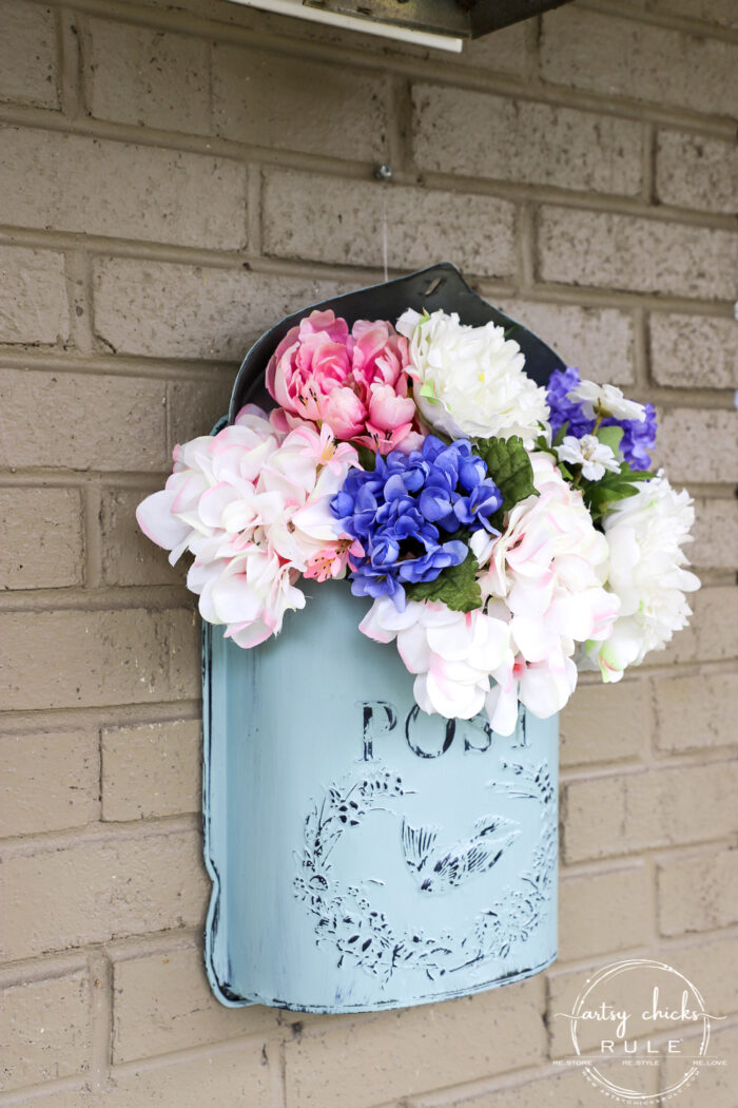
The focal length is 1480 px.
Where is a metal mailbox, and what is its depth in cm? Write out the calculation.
Pixel: (368, 791)
Edges: (363, 292), (368, 1007)
Size in the image = sqrt((368 - 363)**2 + (1007 - 292)**2) = 715 px
Physical size ~ 49.8 cm
Distance from the camera = focal length * physical size / size in the image = 1480 * 49.8 / 715 = 103.1 cm
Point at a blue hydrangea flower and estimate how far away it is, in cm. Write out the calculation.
Pixel: (412, 514)
Edges: (351, 574), (477, 457)
Size in the image = sqrt((477 - 351)**2 + (574 - 457)**2) = 172 px
Physical size ~ 11.1 cm
Distance from the camera = focal length * physical size / size in the image = 1480 * 11.1 / 172 = 95.5 cm
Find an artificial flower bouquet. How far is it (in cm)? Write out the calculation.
Pixel: (439, 513)
Edges: (177, 446), (695, 579)
Size in the image = sqrt((695 - 177)**2 + (579 - 446)**2) = 535 px
Physical size ~ 35.1 cm
Distance from the camera = focal length * physical size / size in the image = 1480 * 35.1 / 535 = 97.1 cm
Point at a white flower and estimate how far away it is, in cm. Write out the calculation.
Pixel: (545, 594)
Edges: (535, 713), (550, 457)
Size in the image = sqrt((550 - 535)**2 + (713 - 457)**2) = 256 px
Physical size ~ 16.7 cm
Distance from the camera = focal length * physical size / size in the image = 1480 * 16.7 / 256 = 96.5 cm
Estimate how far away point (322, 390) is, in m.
0.99
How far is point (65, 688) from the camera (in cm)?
106.2
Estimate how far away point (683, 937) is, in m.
1.30
